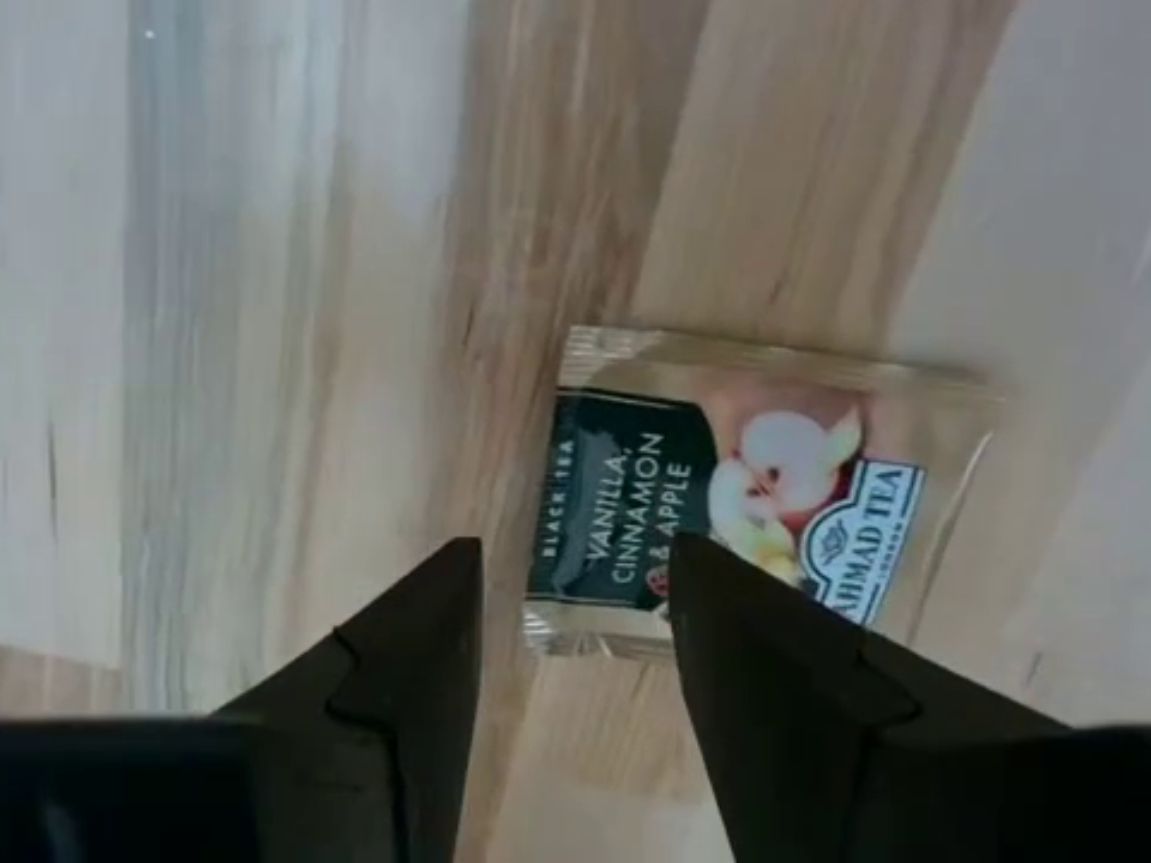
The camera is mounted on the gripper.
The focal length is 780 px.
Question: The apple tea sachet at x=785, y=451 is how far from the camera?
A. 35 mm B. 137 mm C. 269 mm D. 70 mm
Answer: B.

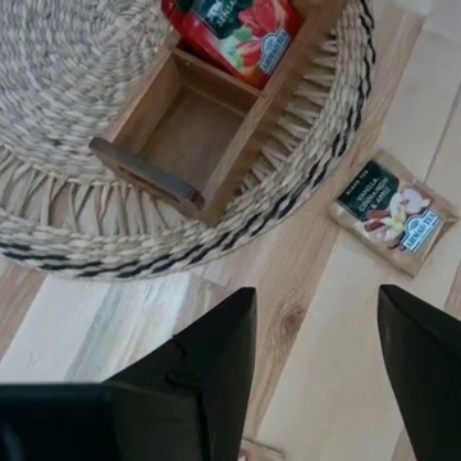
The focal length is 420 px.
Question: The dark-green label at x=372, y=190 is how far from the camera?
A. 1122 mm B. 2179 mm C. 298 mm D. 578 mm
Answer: C.

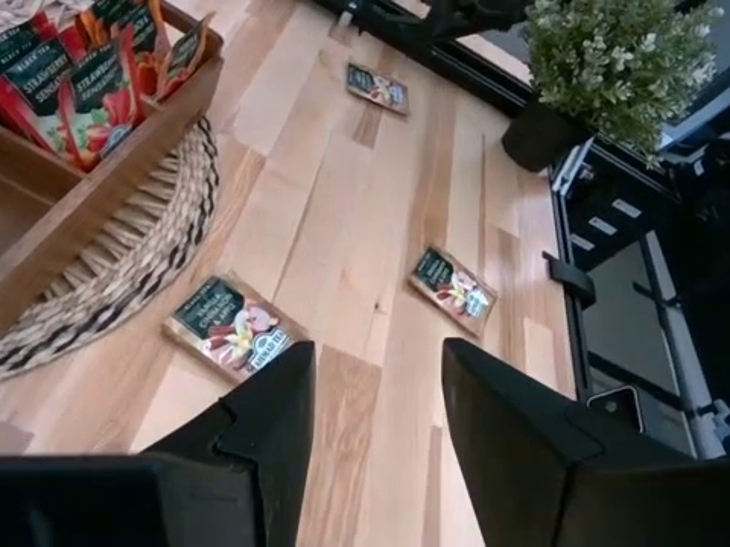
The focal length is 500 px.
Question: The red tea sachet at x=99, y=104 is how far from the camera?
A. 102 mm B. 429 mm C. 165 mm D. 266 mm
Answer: D.

